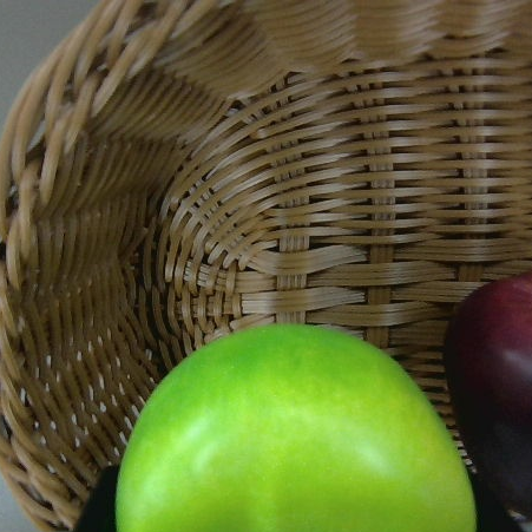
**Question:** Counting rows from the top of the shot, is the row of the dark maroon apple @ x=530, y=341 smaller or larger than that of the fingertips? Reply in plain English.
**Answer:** The row number is smaller for the dark maroon apple @ x=530, y=341.

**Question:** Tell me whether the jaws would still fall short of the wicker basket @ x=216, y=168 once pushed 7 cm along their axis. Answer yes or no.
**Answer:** no

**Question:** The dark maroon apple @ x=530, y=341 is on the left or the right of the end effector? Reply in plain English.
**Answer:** To grasp the dark maroon apple @ x=530, y=341, the jaws have to slide right.

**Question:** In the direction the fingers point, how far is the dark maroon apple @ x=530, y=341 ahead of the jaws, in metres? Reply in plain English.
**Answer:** Along where the gripper points, the separation between its tips and the dark maroon apple @ x=530, y=341 is 0.006 m.

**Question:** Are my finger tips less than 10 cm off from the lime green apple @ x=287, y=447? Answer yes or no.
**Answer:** yes

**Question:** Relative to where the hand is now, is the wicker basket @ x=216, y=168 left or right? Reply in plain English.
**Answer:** To line up with the wicker basket @ x=216, y=168, the gripper must shift left.

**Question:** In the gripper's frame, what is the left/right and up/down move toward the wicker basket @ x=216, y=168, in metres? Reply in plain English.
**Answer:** The in-plane displacement from the gripper axis to the wicker basket @ x=216, y=168 amounts to 0.021 m left and 0.094 m up.

